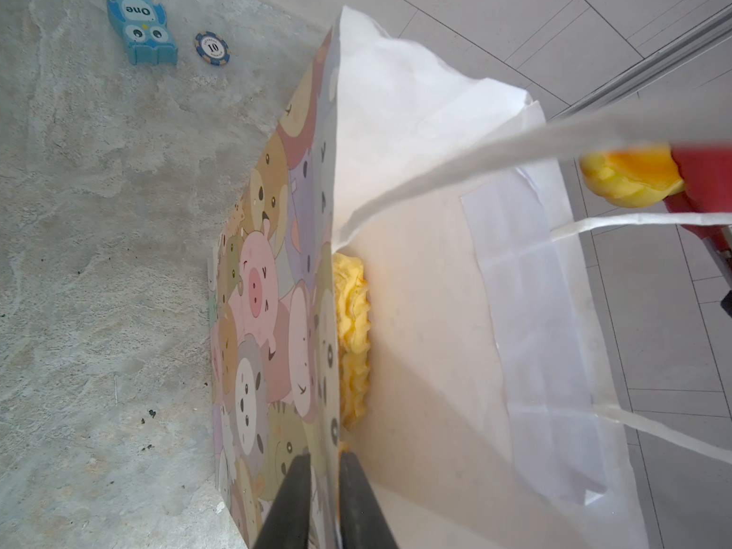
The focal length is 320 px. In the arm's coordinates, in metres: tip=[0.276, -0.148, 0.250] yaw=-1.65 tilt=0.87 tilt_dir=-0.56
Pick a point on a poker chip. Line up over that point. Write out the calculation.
Poker chip: at (213, 50)
Going straight down, the gripper lands at: (274, 441)
Gap right in the picture ≈ -0.027 m
Gap up in the picture ≈ 0.368 m
Picture right, in the arm's axes = (cos(yaw), sin(yaw)) = (cos(-1.65), sin(-1.65)) = (-0.079, -0.997)
Picture up, in the arm's axes = (-sin(yaw), cos(yaw)) = (0.997, -0.079)
Move = gap right · picture right + gap up · picture up = -0.027 · (-0.079, -0.997) + 0.368 · (0.997, -0.079) = (0.369, -0.002) m
Target = tip + move = (0.276, -0.148) + (0.369, -0.002) = (0.645, -0.150) m
Length of the move = √(0.369² + (-0.002)²) = 0.369 m
Already lined up (within 0.02 m)? 0.369 ≥ 0.02, so no
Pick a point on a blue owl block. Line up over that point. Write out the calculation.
Blue owl block: at (138, 19)
Going straight down, the gripper lands at: (274, 441)
Gap right in the picture ≈ -0.102 m
Gap up in the picture ≈ 0.357 m
Picture right, in the arm's axes = (cos(yaw), sin(yaw)) = (cos(-1.65), sin(-1.65)) = (-0.079, -0.997)
Picture up, in the arm's axes = (-sin(yaw), cos(yaw)) = (0.997, -0.079)
Move = gap right · picture right + gap up · picture up = -0.102 · (-0.079, -0.997) + 0.357 · (0.997, -0.079) = (0.364, 0.073) m
Target = tip + move = (0.276, -0.148) + (0.364, 0.073) = (0.640, -0.075) m
Length of the move = √(0.364² + 0.073²) = 0.371 m
Already lined up (within 0.02 m)? 0.371 ≥ 0.02, so no
